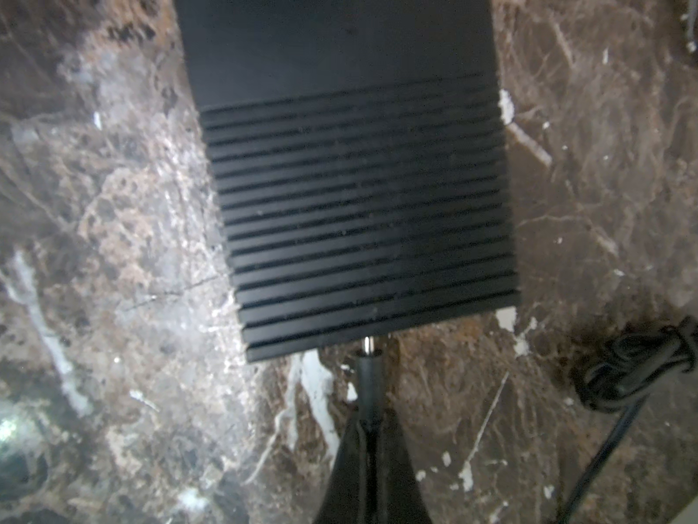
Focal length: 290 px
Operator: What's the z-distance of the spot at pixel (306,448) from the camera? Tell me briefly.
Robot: I'd estimate 9.9 centimeters.
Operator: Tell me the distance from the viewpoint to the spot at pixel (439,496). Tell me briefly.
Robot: Roughly 10.3 centimeters from the viewpoint.
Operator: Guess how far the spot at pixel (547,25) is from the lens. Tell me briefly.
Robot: Somewhere near 8.6 centimeters.
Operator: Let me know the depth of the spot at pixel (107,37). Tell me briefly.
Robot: Depth: 8.4 centimeters.
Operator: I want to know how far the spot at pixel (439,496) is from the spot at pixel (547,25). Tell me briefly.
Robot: I'd say 15.2 centimeters.
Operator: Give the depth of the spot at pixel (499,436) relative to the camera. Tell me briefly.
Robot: Roughly 10.1 centimeters.
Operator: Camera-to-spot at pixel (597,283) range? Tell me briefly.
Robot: About 9.7 centimeters.
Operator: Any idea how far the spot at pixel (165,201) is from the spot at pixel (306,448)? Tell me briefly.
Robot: ~8.4 centimeters
